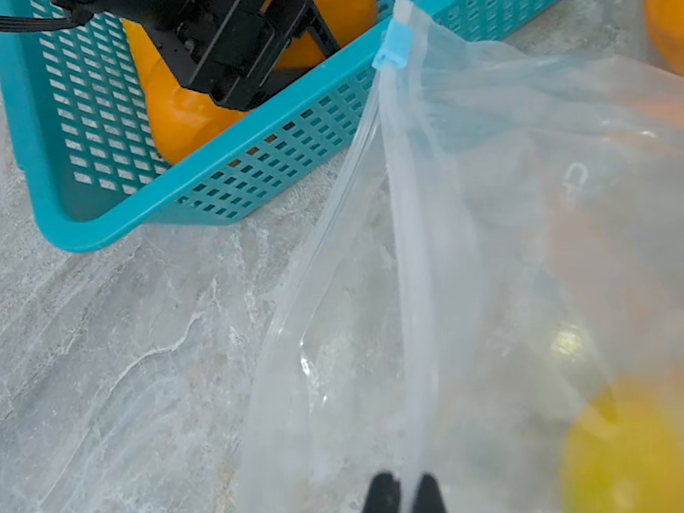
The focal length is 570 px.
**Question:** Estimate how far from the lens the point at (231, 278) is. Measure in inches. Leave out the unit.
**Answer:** 14.3

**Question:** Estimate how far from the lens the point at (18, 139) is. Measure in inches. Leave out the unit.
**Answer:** 12.0

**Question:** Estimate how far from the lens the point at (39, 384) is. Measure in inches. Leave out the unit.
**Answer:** 15.7

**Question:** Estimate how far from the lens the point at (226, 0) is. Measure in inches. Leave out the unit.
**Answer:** 9.9

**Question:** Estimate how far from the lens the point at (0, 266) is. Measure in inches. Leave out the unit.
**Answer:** 17.2

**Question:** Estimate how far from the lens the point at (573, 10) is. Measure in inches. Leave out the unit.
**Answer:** 12.5

